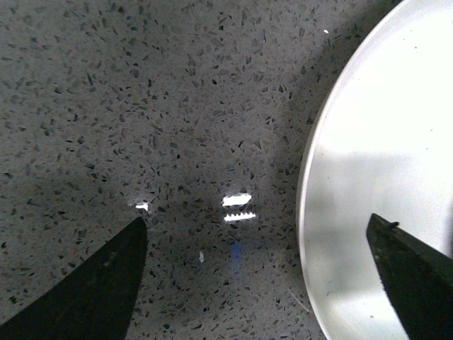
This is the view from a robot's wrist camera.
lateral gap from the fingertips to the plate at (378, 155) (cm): right 5.3
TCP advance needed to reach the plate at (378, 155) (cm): 2.5
